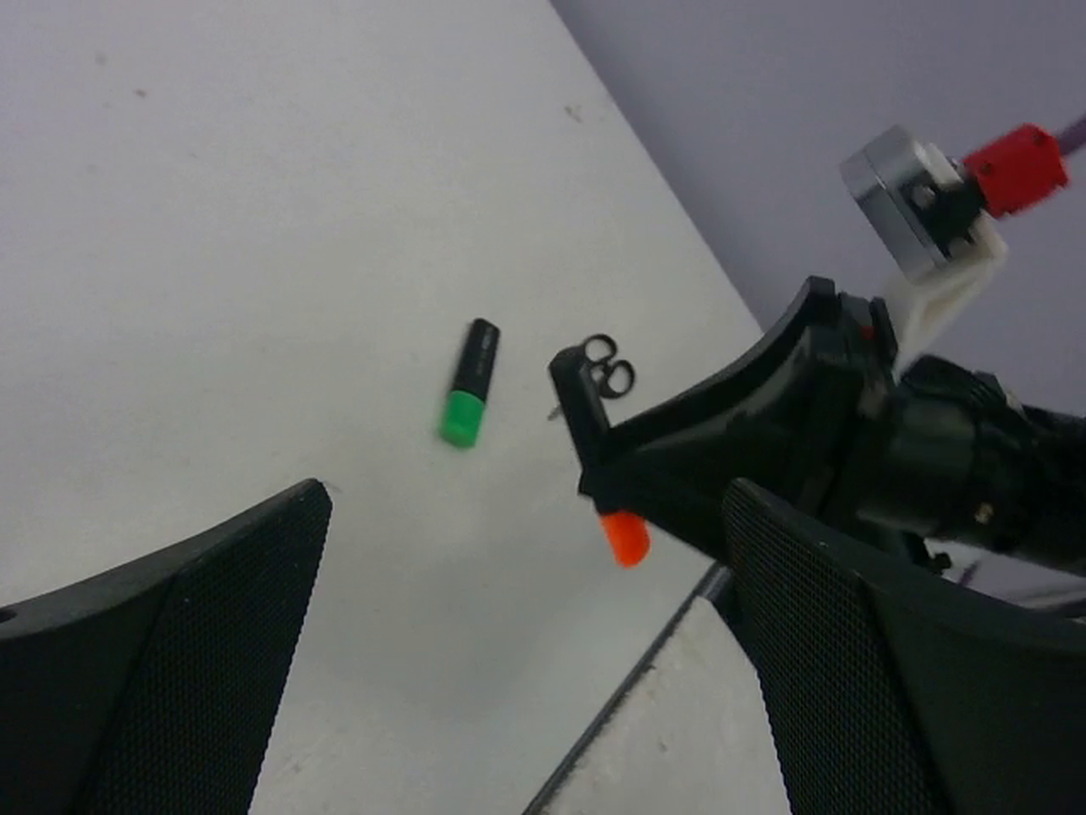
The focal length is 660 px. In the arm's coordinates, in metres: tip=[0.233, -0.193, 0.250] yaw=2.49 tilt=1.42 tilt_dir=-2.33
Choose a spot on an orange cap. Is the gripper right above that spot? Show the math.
Orange cap: at (625, 537)
Where the gripper would land: (235, 675)
Offset right in the picture ≈ 0.120 m
Offset up in the picture ≈ 0.051 m
Picture right, in the arm's axes = (cos(yaw), sin(yaw)) = (cos(2.49), sin(2.49)) = (-0.795, 0.606)
Picture up, in the arm's axes = (-sin(yaw), cos(yaw)) = (-0.606, -0.795)
Move = offset right × picture right + offset up × picture up = 0.120 × (-0.795, 0.606) + 0.051 × (-0.606, -0.795) = (-0.126, 0.032) m
Target = tip + move = (0.233, -0.193) + (-0.126, 0.032) = (0.107, -0.161) m
Length of the move = √((-0.126)² + 0.032²) = 0.130 m
Lined up (within 0.02 m)? 0.130 ≥ 0.02, so no
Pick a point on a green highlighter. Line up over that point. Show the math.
Green highlighter: at (470, 386)
Where the gripper would land: (235, 675)
Offset right in the picture ≈ 0.105 m
Offset up in the picture ≈ 0.197 m
Picture right, in the arm's axes = (cos(yaw), sin(yaw)) = (cos(2.49), sin(2.49)) = (-0.795, 0.606)
Picture up, in the arm's axes = (-sin(yaw), cos(yaw)) = (-0.606, -0.795)
Move = offset right × picture right + offset up × picture up = 0.105 × (-0.795, 0.606) + 0.197 × (-0.606, -0.795) = (-0.203, -0.093) m
Target = tip + move = (0.233, -0.193) + (-0.203, -0.093) = (0.030, -0.286) m
Length of the move = √((-0.203)² + (-0.093)²) = 0.223 m
Lined up before the move (within 0.02 m)? 0.223 ≥ 0.02, so no
